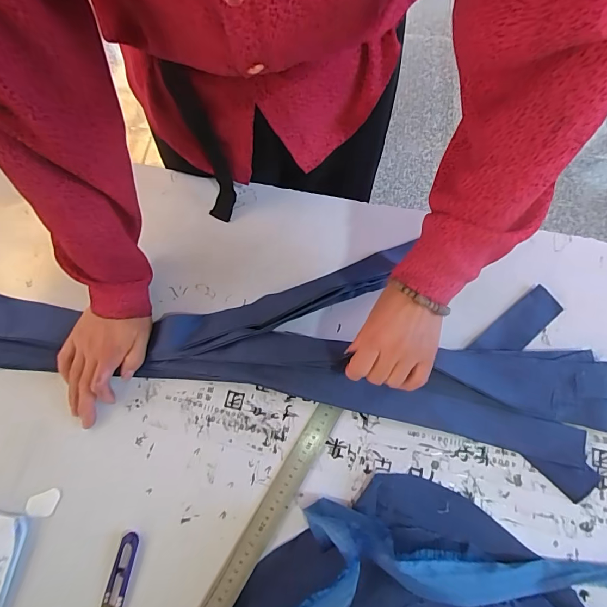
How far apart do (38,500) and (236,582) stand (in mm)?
247

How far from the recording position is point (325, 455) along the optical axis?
45.9 centimetres

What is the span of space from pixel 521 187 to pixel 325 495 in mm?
369

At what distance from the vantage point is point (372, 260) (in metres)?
0.526

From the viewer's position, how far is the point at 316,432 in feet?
1.533

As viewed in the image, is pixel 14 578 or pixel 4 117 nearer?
pixel 4 117

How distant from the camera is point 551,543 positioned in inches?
16.74

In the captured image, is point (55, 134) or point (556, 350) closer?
point (55, 134)

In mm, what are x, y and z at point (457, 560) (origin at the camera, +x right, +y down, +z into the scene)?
(152, 254, 388)

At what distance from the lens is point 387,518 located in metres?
0.431

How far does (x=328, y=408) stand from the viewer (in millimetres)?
475

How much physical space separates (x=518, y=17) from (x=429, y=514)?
45.2 centimetres

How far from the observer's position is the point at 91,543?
0.435 meters

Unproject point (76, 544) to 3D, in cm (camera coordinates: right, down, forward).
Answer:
(-25.3, 26.8, 43.6)

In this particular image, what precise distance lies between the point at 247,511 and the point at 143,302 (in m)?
0.277

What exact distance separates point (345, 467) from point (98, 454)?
295mm

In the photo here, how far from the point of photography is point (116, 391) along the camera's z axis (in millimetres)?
483

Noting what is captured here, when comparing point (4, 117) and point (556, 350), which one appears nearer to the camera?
point (4, 117)

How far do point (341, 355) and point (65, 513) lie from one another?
1.198 feet

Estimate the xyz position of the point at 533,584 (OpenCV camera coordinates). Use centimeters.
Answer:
(23.2, 28.5, 39.6)

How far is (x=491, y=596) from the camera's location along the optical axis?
379 mm
